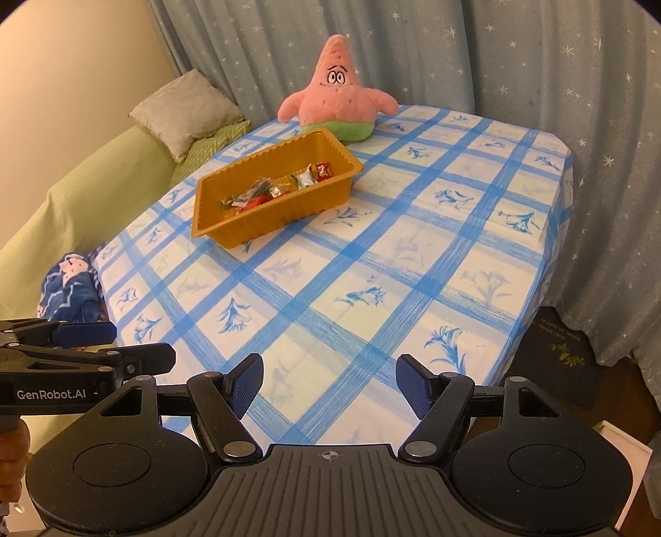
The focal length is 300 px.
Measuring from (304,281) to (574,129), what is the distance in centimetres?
71.2

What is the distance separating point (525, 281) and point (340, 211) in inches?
11.44

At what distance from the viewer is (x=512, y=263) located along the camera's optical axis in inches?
13.07

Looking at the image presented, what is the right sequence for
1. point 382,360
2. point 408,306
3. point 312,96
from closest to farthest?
1. point 382,360
2. point 408,306
3. point 312,96

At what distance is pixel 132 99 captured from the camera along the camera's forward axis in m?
1.202

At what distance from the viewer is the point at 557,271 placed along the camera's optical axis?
2.776 ft

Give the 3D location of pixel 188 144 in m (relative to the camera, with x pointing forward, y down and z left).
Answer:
(1.192, -0.642, 0.644)

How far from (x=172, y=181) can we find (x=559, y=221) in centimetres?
148.8

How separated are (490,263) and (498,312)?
7.2cm

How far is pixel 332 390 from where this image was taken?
0.290 metres

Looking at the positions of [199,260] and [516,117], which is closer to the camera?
[199,260]

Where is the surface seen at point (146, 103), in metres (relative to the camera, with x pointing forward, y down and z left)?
(1.107, -0.887, 0.892)

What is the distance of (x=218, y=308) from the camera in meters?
0.401

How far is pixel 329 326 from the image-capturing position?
342 mm

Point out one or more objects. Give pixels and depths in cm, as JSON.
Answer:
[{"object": "table", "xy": [413, 256], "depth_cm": 37.9}, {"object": "orange plastic tray", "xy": [285, 215], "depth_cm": 46.1}, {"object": "pink starfish plush", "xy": [337, 99], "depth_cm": 52.9}]

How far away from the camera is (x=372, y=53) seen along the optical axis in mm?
728

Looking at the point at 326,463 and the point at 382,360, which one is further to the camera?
the point at 382,360

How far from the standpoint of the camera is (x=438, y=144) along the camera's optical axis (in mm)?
553
